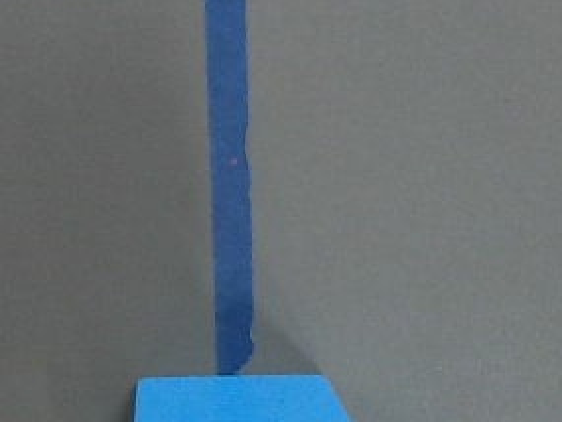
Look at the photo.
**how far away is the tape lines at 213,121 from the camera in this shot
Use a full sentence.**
From the viewpoint of this photo, the tape lines at 213,121 is 0.225 meters away.

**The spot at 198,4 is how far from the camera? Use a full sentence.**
Measured from the camera, the spot at 198,4 is 0.220 meters away.

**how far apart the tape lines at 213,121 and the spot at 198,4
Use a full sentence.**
The distance from the tape lines at 213,121 to the spot at 198,4 is 0.028 meters.

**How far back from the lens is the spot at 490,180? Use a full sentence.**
Relative to the camera, the spot at 490,180 sits at a depth of 0.236 meters.

